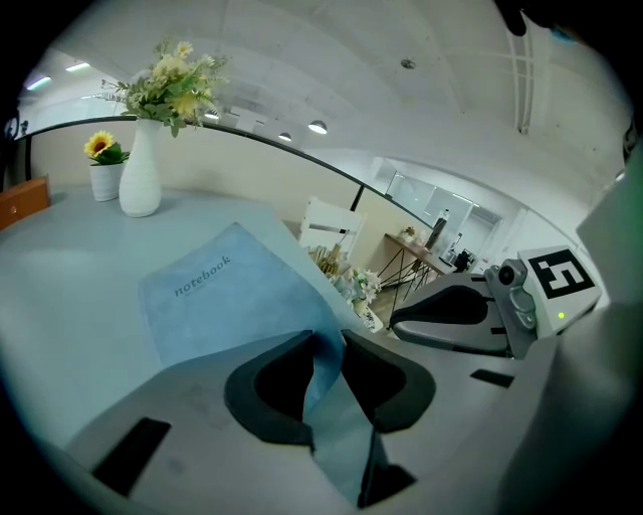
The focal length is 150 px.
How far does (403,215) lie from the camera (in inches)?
51.45

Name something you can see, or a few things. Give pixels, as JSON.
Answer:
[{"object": "raised cover", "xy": [226, 293]}]

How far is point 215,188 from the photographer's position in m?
0.495

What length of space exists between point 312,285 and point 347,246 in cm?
61.7

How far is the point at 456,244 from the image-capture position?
399.1 centimetres

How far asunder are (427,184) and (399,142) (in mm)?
1737

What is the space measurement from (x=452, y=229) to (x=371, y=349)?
5.069 m

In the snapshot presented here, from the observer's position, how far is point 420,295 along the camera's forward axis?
0.136m

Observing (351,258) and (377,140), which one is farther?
(377,140)

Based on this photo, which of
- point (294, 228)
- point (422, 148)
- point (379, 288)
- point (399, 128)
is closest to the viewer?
point (379, 288)

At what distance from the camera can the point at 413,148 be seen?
2587mm

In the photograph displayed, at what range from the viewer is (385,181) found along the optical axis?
172.21 inches

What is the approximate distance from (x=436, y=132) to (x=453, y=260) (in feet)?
12.442

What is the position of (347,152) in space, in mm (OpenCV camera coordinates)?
(653, -3071, 3937)

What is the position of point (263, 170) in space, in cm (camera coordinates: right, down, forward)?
(-25.6, -36.1, 56.1)

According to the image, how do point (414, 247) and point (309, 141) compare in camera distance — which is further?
point (309, 141)

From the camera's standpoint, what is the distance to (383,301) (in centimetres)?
165.8

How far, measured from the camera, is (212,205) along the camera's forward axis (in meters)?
0.381
